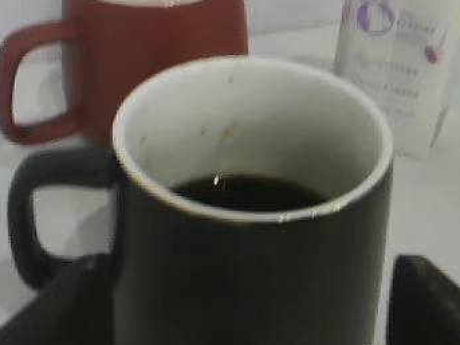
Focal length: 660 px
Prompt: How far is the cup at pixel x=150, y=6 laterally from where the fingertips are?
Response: 3.7 cm to the left, approximately.

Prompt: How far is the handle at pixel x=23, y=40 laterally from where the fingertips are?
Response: 9.1 cm to the left, approximately.

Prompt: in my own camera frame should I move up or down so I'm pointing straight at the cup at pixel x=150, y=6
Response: Up.

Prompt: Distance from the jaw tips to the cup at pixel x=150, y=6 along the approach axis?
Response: Estimated 16.4 cm.

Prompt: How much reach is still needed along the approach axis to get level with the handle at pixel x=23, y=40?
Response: 16.7 cm along the approach axis.

